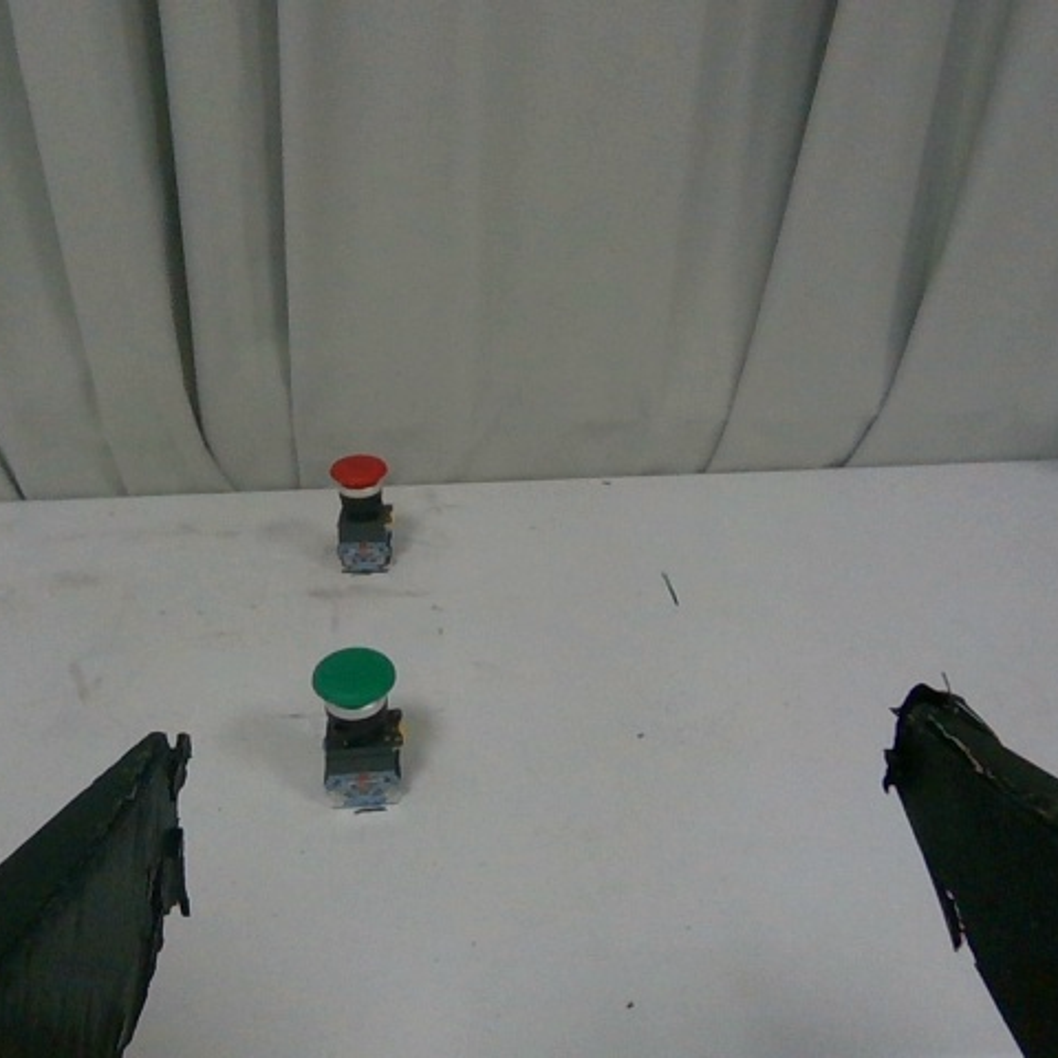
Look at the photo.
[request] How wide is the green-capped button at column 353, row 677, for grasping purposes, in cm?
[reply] About 3.7 cm.
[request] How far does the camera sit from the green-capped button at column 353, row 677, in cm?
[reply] I'd estimate 40.1 cm.
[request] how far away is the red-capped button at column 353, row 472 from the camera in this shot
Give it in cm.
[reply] The red-capped button at column 353, row 472 sits about 57.3 cm away.
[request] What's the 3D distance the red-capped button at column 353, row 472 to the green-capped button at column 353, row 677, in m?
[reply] It comes to 0.203 m.
